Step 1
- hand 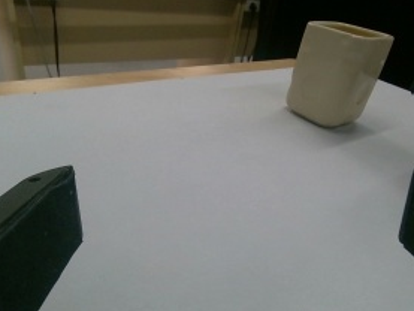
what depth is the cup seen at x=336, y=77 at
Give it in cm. 36.0 cm.
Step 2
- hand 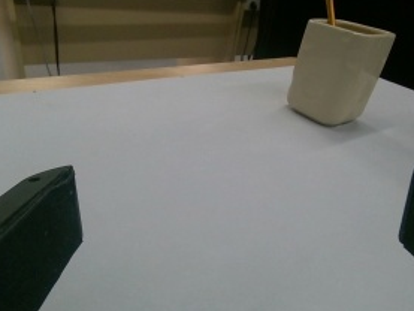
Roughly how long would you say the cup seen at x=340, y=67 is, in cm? 13.6 cm.
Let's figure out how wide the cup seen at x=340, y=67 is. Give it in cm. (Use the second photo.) 9.4 cm.
